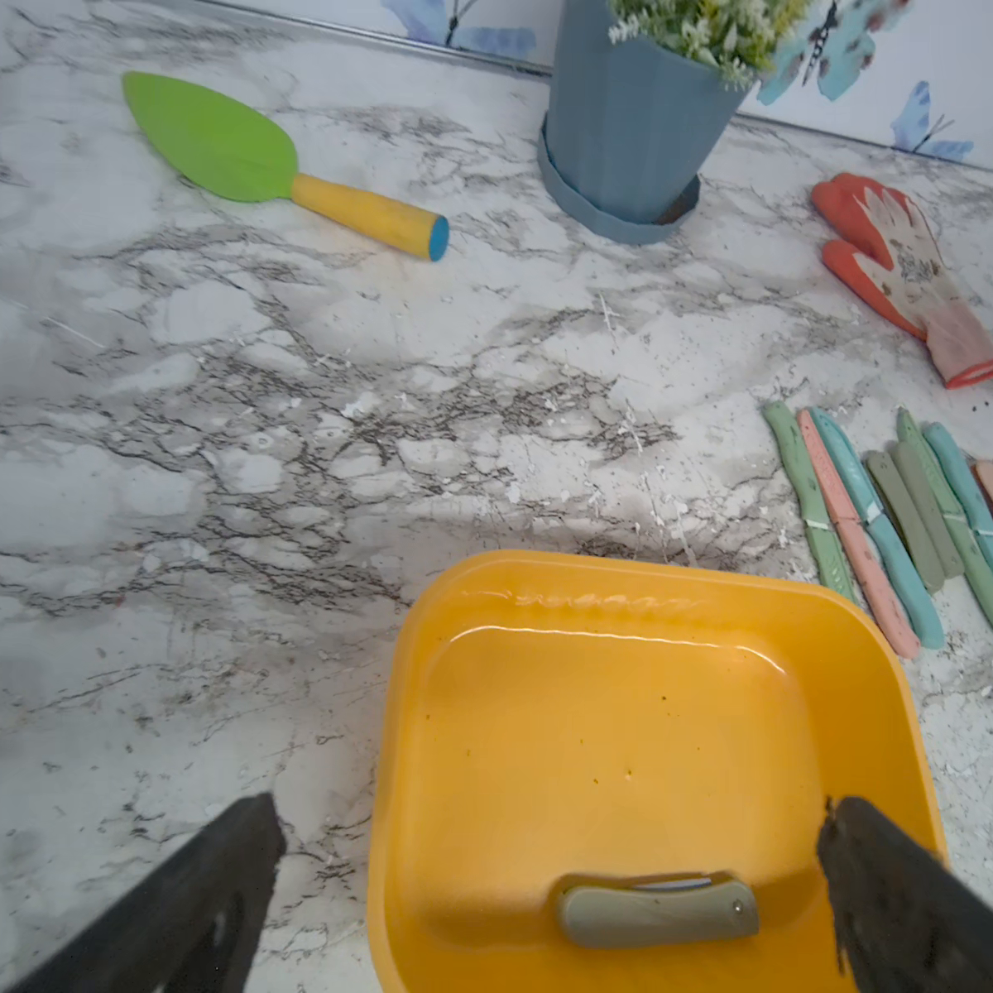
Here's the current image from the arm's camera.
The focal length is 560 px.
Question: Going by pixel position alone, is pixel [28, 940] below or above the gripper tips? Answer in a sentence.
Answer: Pixel [28, 940] appears below the gripper tips in the frame.

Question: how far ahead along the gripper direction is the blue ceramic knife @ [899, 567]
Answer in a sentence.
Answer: The forward distance from the fingertips along the approach axis to the blue ceramic knife @ [899, 567] is 242mm.

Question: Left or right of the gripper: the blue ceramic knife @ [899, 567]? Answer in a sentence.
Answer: Compared with the jaws, the blue ceramic knife @ [899, 567] is off to the right.

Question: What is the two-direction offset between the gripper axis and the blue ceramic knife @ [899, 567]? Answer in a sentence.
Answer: The alignment correction needed for the blue ceramic knife @ [899, 567] in the end effector's frame is 232mm to the right and 108mm down.

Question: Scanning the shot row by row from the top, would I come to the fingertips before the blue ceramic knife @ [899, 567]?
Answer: No.

